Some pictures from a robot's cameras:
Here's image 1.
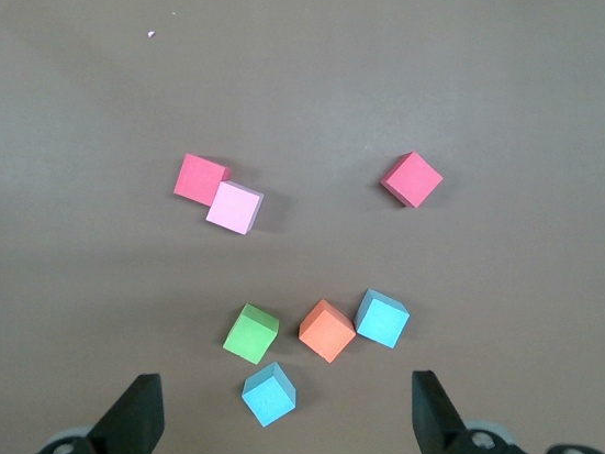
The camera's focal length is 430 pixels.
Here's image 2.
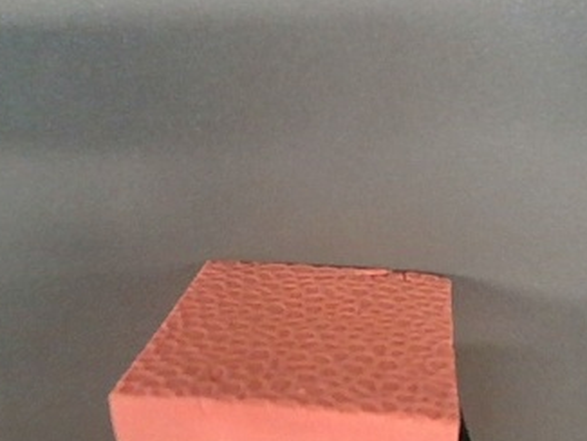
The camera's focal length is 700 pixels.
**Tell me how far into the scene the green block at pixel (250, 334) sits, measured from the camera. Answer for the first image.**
Approximately 634 millimetres.

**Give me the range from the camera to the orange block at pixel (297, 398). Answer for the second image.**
Somewhere near 115 millimetres.

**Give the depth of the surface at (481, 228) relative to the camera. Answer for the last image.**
Somewhere near 159 millimetres.

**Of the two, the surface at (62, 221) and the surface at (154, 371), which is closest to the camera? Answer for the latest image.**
The nearer one is the surface at (154, 371).

